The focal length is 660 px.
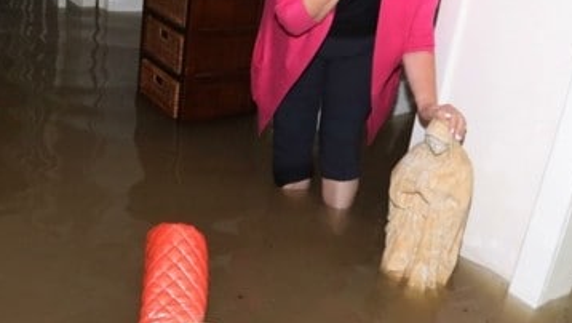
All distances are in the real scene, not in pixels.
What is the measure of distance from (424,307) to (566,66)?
0.80 meters

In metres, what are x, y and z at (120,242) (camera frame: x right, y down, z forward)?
(-0.50, 0.24, 2.06)

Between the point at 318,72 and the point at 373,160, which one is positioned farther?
the point at 373,160

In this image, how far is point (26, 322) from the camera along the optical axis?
5.57 ft

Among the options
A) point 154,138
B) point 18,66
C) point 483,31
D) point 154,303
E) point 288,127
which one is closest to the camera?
point 154,303

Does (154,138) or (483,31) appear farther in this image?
(154,138)

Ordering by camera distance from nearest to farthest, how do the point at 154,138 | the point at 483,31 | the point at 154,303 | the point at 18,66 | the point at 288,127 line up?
1. the point at 154,303
2. the point at 483,31
3. the point at 288,127
4. the point at 154,138
5. the point at 18,66

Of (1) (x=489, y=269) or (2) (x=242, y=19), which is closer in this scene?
(1) (x=489, y=269)

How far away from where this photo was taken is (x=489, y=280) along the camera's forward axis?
2096 mm

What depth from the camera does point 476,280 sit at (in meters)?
2.10

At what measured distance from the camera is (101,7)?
173 inches

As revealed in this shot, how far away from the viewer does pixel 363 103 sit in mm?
2290

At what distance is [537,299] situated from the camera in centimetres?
198

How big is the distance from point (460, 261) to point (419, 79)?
62 cm

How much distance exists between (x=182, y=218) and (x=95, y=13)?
2546 millimetres

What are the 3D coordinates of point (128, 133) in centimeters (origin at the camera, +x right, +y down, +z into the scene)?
(-65, -12, 277)

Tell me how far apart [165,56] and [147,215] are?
950mm

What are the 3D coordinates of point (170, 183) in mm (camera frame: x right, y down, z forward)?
(-419, 77, 2440)

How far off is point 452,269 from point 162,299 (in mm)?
940

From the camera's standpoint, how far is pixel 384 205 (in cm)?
253

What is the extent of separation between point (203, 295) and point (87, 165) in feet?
3.30

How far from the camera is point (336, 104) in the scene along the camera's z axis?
229cm

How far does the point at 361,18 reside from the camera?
214 cm
